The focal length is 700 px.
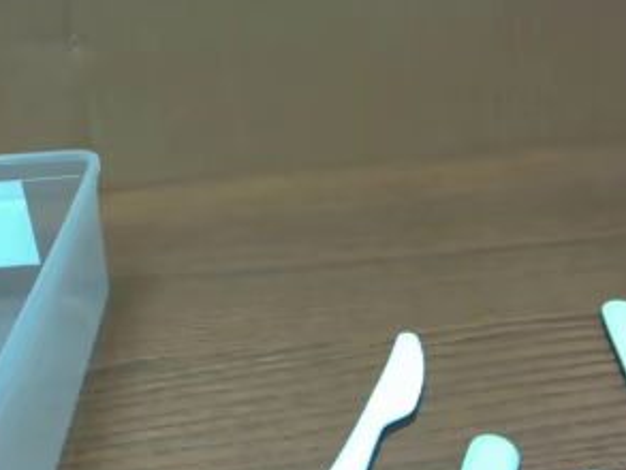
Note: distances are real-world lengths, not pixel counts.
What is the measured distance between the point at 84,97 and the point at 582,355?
0.420m

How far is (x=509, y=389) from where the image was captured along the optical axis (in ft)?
1.209

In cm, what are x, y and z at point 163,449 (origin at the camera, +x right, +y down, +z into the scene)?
(-7.5, 10.7, 33.5)

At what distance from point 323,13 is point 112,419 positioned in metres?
0.366

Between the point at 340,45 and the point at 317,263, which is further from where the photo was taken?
the point at 340,45

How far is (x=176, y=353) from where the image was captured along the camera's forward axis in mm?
403

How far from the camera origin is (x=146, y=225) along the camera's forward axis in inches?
21.59

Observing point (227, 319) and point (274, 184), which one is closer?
point (227, 319)

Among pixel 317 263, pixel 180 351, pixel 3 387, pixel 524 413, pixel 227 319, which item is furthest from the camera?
pixel 317 263

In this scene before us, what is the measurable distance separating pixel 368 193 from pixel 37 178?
268mm

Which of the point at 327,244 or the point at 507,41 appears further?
the point at 507,41

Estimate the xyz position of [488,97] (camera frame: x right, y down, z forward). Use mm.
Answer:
(145, -117, 623)

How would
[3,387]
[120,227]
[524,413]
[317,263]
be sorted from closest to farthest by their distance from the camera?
[3,387] → [524,413] → [317,263] → [120,227]

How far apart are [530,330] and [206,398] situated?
187 mm

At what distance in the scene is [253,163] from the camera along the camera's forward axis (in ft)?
2.036

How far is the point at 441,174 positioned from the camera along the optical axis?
604 millimetres

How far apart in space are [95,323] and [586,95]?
463 mm

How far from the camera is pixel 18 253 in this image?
1.457 ft

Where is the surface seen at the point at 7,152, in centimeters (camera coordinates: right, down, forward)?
(-26.9, -7.3, 58.1)

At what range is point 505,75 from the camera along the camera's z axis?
24.24 inches

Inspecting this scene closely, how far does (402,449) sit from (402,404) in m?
0.027

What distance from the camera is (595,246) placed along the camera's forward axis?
1.607 ft

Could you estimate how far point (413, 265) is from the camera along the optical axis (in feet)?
1.567
